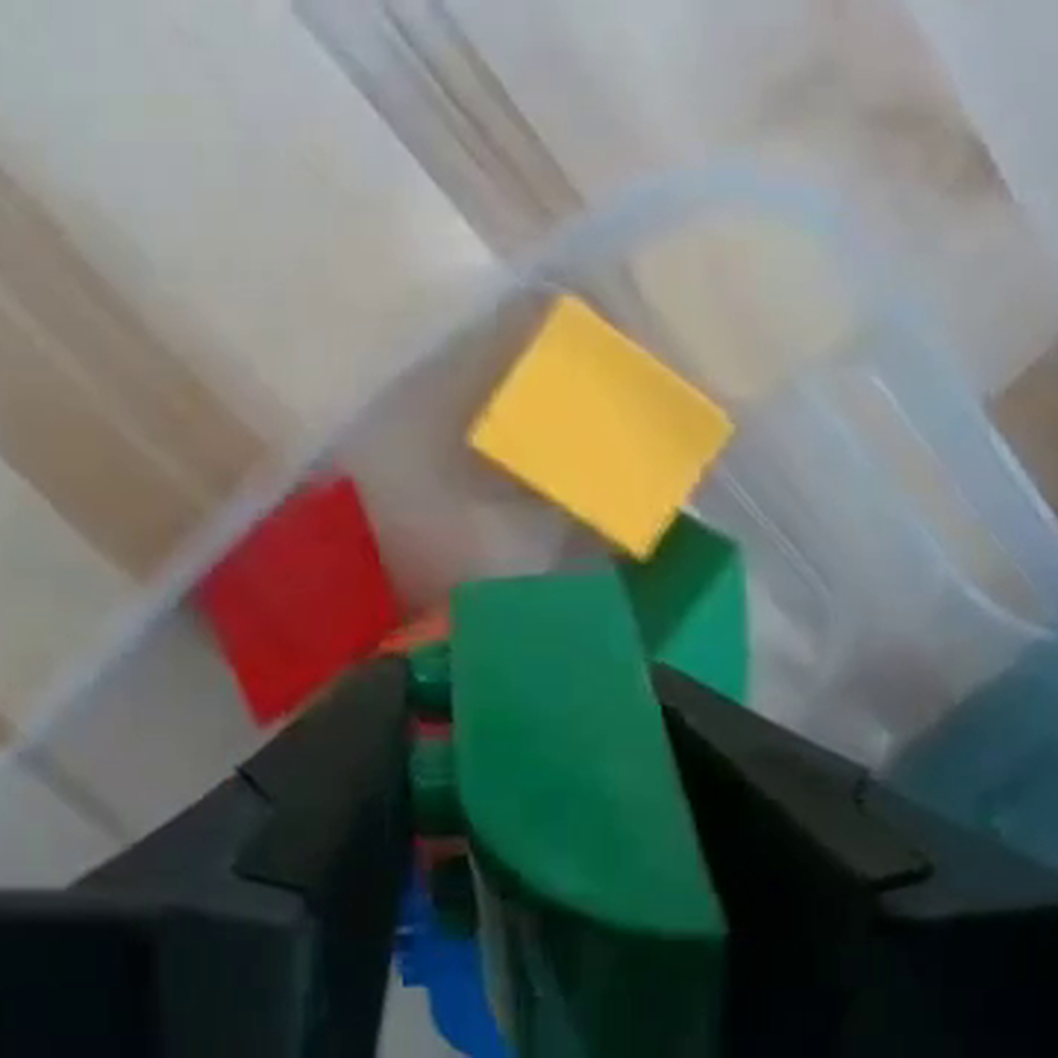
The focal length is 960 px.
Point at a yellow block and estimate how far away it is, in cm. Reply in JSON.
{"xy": [603, 427], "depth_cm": 16.5}
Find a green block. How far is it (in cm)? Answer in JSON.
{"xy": [574, 747], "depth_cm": 8.4}
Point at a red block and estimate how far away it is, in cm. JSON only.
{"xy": [295, 592], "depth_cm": 17.6}
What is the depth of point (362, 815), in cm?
7.1
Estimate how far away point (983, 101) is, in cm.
18.4
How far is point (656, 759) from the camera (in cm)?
8.1
